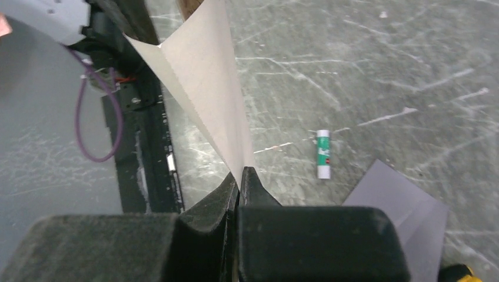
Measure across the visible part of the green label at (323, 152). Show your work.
Physical size ≈ 8.1 cm
Opposite edges: (323, 130), (323, 178)
Size in pixels = 178 − 130 = 48 px
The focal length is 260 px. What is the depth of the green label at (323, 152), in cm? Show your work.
Distance = focal length × physical size / size in pixels = 260 × 8.1 / 48 = 43.9 cm
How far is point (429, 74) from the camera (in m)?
0.43
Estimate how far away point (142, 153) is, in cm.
48.6
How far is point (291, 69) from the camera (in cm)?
46.7
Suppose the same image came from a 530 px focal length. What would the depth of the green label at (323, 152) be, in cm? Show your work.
Distance = focal length × physical size / size in pixels = 530 × 8.1 / 48 = 89.4 cm
